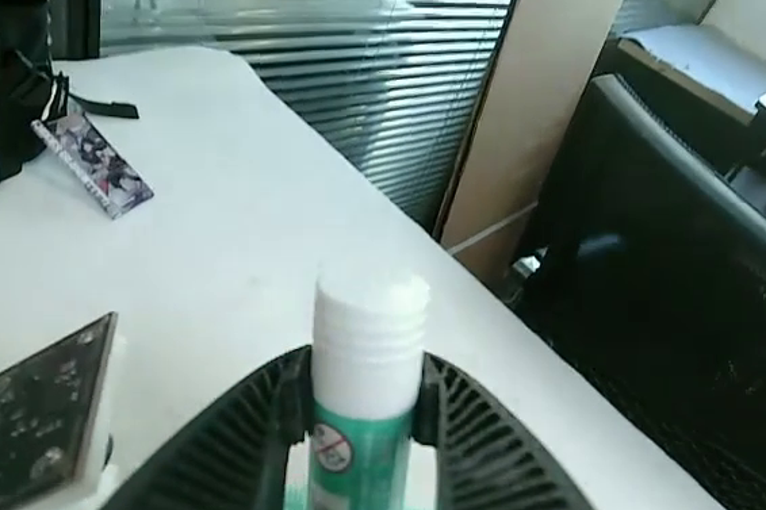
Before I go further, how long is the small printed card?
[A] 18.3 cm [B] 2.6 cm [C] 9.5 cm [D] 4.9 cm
[C] 9.5 cm
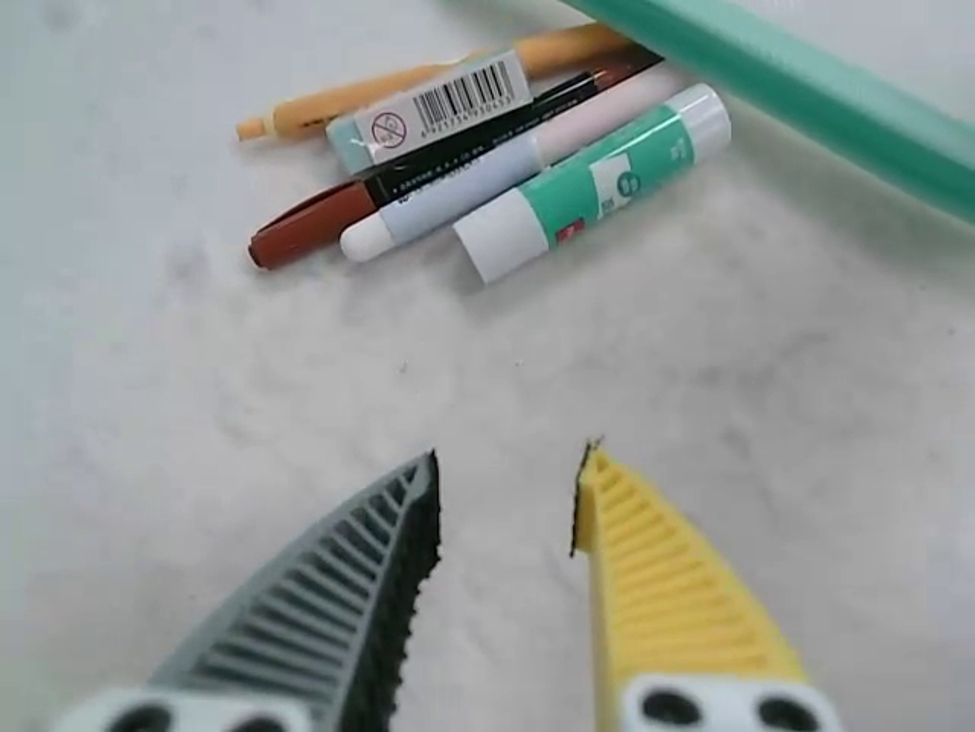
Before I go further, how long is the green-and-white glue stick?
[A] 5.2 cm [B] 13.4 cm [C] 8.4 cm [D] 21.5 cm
[C] 8.4 cm
